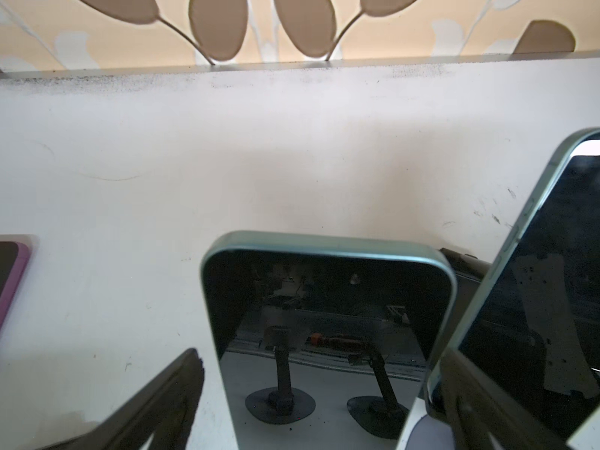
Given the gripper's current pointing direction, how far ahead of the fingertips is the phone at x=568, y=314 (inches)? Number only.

0.9

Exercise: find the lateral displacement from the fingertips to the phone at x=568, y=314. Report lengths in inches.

right: 4.5

